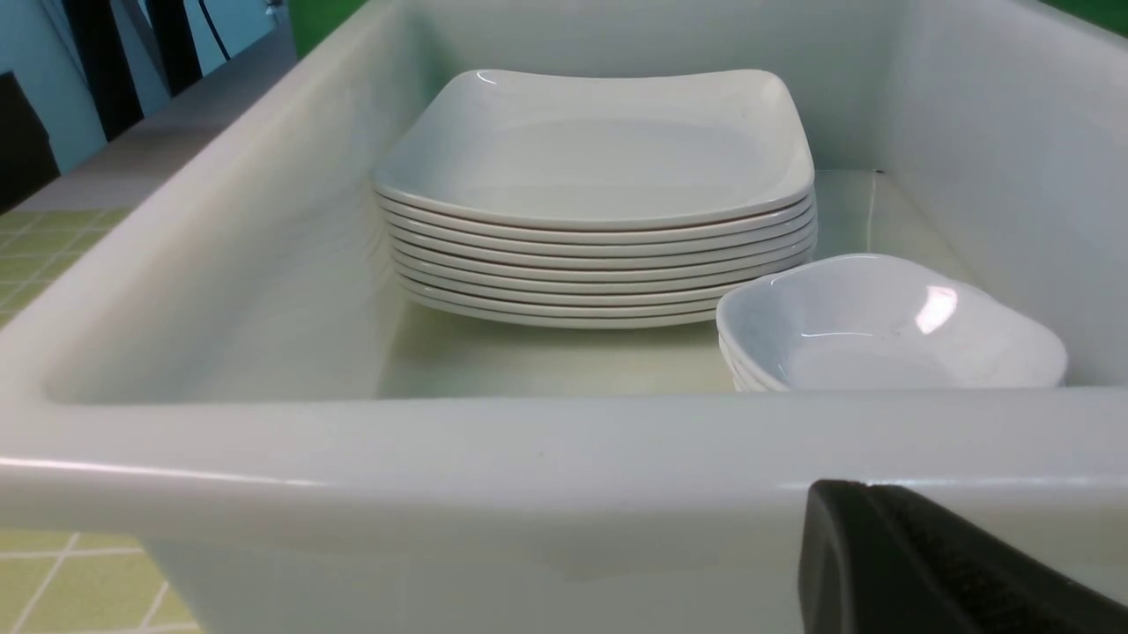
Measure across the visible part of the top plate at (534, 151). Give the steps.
Actual span ≈ 23.3 cm
Opposite edges: (392, 150), (808, 150)
Apparent span = 808 - 392 = 416 px
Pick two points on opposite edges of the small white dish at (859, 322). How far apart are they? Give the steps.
Actual span ≈ 13.0 cm
Opposite edges: (717, 323), (1031, 319)
Apparent span = √((1031 - 717)² + (323 - 319)²) = 314 px
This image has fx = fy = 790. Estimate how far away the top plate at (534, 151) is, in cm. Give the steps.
Distance from the camera = focal length · actual span / apparent span = 790 · 23.3 / 416 = 44.2 cm
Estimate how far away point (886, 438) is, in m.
0.14
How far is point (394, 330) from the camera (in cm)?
42.9
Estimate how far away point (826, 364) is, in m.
0.35
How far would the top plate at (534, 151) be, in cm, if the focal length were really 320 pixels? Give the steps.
Distance from the camera = focal length · actual span / apparent span = 320 · 23.3 / 416 = 17.9 cm
